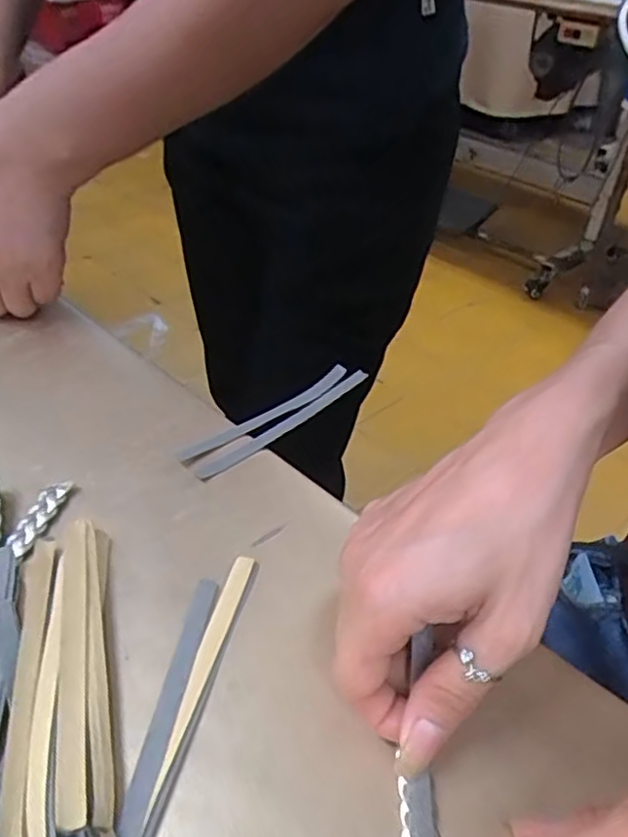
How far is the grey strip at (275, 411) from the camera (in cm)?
37.8
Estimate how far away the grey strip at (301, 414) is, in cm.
37.5
